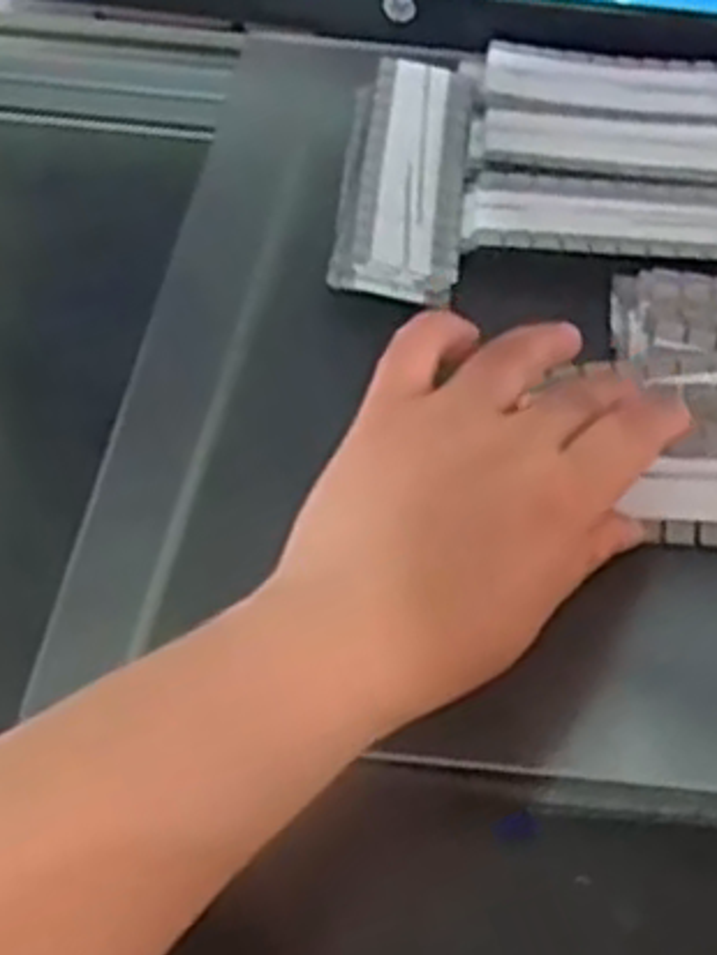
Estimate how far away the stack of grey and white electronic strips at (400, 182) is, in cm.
51.7
